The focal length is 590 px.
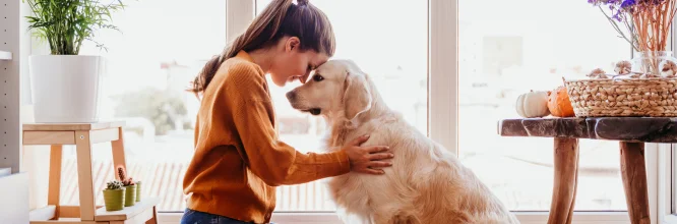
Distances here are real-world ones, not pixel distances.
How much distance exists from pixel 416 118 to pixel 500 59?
0.51 meters

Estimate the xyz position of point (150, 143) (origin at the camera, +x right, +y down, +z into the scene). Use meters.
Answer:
(-0.93, 0.15, 2.91)

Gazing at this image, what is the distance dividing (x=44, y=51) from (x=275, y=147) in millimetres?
1738

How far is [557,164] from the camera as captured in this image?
222 centimetres

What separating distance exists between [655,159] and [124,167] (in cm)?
249

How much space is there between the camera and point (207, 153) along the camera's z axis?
1.69 m

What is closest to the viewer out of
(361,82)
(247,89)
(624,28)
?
(247,89)

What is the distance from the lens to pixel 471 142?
116 inches

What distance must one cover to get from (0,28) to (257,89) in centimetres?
93

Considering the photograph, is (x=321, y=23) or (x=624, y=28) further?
(x=624, y=28)

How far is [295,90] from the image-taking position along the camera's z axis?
6.42 ft

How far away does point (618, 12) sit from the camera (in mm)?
2002

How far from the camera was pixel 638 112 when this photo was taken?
1739mm

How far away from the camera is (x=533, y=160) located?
117 inches

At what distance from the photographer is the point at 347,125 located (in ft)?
6.43

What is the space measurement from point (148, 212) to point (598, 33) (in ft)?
7.52

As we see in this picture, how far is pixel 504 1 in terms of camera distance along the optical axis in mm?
2912

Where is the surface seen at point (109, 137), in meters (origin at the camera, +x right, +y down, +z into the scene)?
(-0.94, 0.11, 2.40)

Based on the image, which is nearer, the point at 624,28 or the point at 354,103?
the point at 354,103

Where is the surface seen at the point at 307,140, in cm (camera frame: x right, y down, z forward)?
(-15, 14, 291)

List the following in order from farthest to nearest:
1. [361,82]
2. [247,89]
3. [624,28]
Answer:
[624,28], [361,82], [247,89]

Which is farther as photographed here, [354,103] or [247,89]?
[354,103]

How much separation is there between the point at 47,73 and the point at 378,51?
147 cm
